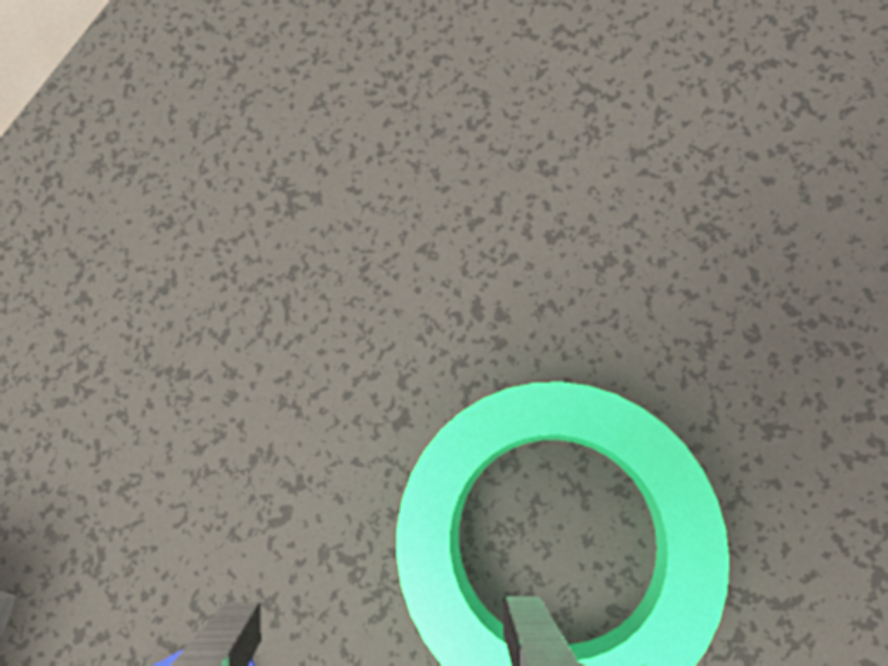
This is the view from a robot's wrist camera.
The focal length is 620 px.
- Along the approach vector, what's the offset from the TCP to the roll of tape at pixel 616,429 (metres)?
= 0.074
- Along the approach vector, what's the offset from the TCP to pixel 698,137 (metres)?
= 0.121
- Along the approach vector, what's the offset from the TCP to pixel 347,202 (metres)?
= 0.147
- Along the approach vector, what's the offset from the TCP to pixel 25,398 (metres)?
= 0.154
- Is pixel 347,202 left or right of the robot hand?
= left
- The roll of tape sideways from the fingers: how far (metres)?
= right: 0.080
- wrist cam: the roll of tape above or below the jaws' center line, how far
[metres]
= up: 0.033
- What's the planar correction from the current tool axis to pixel 698,137 (metres)?
= right: 0.130, up: 0.152
